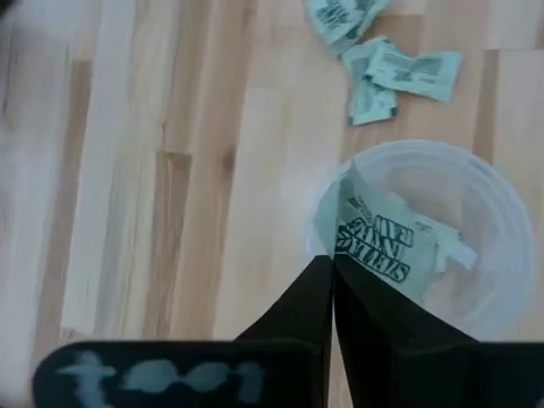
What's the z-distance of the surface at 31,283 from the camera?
0.404 metres

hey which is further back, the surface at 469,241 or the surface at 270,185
The surface at 270,185

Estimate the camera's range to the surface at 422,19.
0.258 metres

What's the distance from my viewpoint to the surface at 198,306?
0.322 metres

